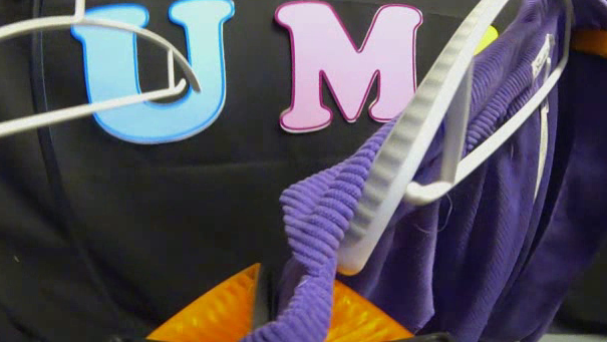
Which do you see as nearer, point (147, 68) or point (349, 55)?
point (147, 68)

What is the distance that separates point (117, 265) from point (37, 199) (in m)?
0.252

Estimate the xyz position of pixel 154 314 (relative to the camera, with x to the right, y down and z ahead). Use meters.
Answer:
(-0.372, 0.449, 0.704)

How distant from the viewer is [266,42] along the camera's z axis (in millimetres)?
566

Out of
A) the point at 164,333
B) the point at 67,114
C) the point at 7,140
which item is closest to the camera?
the point at 164,333

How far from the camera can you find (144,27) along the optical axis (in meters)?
0.482

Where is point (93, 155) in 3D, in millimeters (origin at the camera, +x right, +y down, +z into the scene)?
(-409, -17, 535)

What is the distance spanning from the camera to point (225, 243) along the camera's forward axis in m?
0.682

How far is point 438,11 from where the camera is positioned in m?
0.648

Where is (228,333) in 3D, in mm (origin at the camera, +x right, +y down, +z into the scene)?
(-22, 61, 90)

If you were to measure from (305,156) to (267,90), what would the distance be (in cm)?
17.6

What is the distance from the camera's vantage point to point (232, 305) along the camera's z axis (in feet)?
0.348

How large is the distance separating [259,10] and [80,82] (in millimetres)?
388

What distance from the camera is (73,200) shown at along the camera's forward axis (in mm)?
550

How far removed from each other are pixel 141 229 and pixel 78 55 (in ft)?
1.388

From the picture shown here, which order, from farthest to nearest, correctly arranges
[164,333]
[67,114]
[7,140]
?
[7,140] > [67,114] > [164,333]

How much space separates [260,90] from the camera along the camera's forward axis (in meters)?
0.594

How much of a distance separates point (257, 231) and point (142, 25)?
0.534 m

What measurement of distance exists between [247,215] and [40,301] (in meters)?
0.701

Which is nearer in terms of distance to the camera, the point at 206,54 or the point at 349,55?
the point at 206,54

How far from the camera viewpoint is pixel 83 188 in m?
0.548

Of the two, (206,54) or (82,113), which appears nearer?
(82,113)

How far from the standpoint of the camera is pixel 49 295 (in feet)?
2.023
